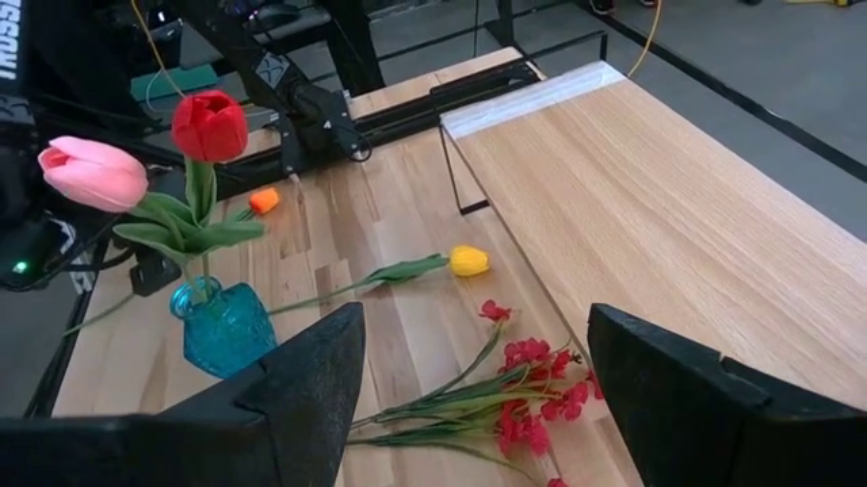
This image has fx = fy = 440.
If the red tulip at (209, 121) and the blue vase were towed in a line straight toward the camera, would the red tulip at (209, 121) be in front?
yes
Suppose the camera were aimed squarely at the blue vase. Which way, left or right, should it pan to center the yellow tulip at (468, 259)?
right
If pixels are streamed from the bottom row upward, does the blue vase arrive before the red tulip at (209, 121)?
yes
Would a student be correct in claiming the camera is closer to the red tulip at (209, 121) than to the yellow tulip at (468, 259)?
yes
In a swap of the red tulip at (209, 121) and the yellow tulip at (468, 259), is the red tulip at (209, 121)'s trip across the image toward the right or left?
right
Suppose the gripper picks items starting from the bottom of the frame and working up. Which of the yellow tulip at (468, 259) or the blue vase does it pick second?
the yellow tulip
